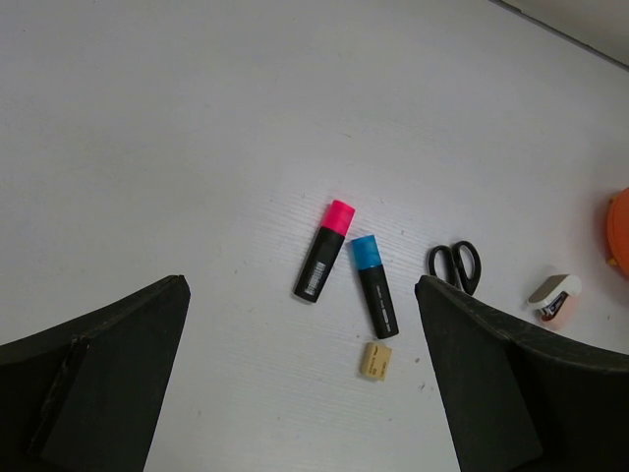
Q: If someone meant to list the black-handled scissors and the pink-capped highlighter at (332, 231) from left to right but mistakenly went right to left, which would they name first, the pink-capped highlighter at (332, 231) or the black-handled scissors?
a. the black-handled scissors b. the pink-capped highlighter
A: a. the black-handled scissors
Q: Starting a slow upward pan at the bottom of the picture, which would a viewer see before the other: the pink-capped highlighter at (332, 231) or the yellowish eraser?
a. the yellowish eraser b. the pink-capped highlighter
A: a. the yellowish eraser
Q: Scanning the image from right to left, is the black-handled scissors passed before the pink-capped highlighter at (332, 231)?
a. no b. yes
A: b. yes
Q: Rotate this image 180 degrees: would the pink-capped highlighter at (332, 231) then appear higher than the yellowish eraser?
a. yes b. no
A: b. no
